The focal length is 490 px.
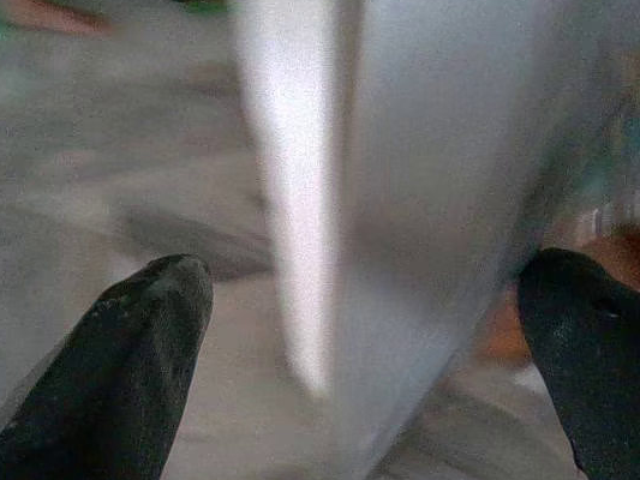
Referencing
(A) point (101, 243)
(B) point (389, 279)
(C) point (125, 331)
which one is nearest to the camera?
(C) point (125, 331)

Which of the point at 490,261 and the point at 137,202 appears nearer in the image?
the point at 490,261

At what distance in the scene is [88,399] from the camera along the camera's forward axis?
0.06 m

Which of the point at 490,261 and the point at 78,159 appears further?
the point at 78,159

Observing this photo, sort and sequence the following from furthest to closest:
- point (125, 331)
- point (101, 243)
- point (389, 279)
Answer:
point (101, 243)
point (389, 279)
point (125, 331)

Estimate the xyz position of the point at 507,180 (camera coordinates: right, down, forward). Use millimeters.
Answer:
(29, -9, 73)

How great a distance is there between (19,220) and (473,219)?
1.03m

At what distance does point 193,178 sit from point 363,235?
907mm

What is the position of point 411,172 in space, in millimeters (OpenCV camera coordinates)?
(14, -10, 75)

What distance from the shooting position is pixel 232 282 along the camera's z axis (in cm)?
84.6

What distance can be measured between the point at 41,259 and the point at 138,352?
0.95 metres

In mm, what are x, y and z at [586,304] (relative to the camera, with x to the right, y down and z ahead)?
(40, 10, 71)

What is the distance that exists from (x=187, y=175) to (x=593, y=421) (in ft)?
3.11

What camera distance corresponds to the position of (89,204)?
0.93 meters

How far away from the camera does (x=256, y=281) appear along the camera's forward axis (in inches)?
33.29

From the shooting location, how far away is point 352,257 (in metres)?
0.10

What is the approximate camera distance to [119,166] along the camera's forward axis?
0.98 meters

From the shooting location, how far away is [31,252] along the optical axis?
0.89 meters

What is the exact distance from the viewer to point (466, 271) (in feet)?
0.28

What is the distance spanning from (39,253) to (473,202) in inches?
38.33

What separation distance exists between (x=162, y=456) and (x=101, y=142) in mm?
1054

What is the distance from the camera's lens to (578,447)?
7.0 centimetres

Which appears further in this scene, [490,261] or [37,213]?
[37,213]
